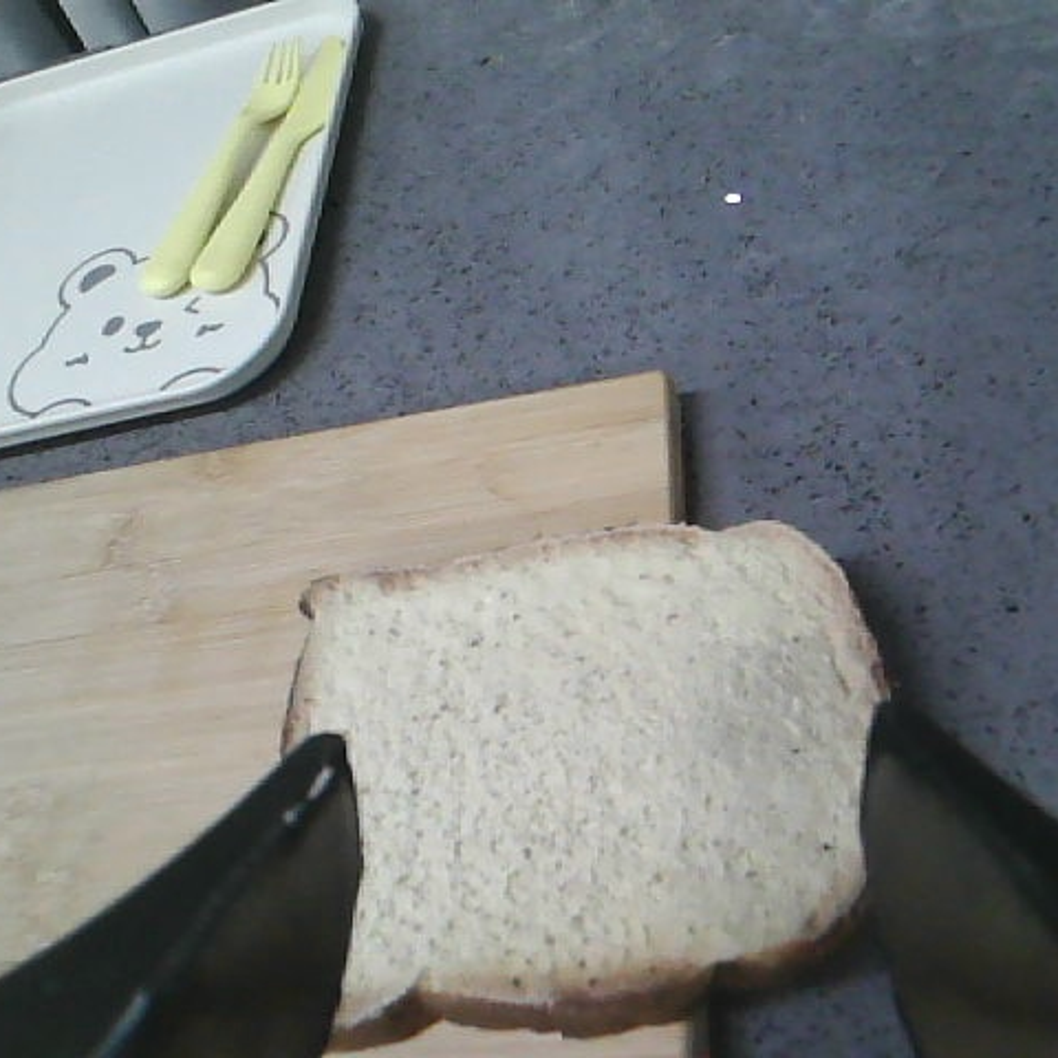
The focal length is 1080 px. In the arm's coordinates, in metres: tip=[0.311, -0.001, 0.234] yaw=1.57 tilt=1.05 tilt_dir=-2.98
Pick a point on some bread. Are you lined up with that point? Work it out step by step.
Bread: pixel (607, 728)
Going straight down, the gripper lands at: (811, 1056)
Error right in the picture ≈ -0.031 m
Error up in the picture ≈ 0.059 m
Picture right, in the arm's axes = (cos(yaw), sin(yaw)) = (cos(1.57), sin(1.57)) = (0.001, 1.000)
Picture up, in the arm's axes = (-sin(yaw), cos(yaw)) = (-1.000, 0.001)
Move = error right × picture right + error up × picture up = -0.031 × (0.001, 1.000) + 0.059 × (-1.000, 0.001) = (-0.059, -0.031) m
New position = tip + move = (0.311, -0.001) + (-0.059, -0.031) = (0.252, -0.032) m
Length of the move = √((-0.059)² + (-0.031)²) = 0.067 m
Lined up (within 0.02 m)? 0.067 ≥ 0.02, so no
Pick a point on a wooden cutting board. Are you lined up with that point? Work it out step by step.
Wooden cutting board: pixel (102, 627)
Going straight down, the gripper lands at: (811, 1056)
Error right in the picture ≈ -0.185 m
Error up in the picture ≈ 0.121 m
Picture right, in the arm's axes = (cos(yaw), sin(yaw)) = (cos(1.57), sin(1.57)) = (0.001, 1.000)
Picture up, in the arm's axes = (-sin(yaw), cos(yaw)) = (-1.000, 0.001)
Move = error right × picture right + error up × picture up = -0.185 × (0.001, 1.000) + 0.121 × (-1.000, 0.001) = (-0.121, -0.185) m
New position = tip + move = (0.311, -0.001) + (-0.121, -0.185) = (0.190, -0.186) m
Length of the move = √((-0.121)² + (-0.185)²) = 0.221 m
Lined up (within 0.02 m)? 0.221 ≥ 0.02, so no
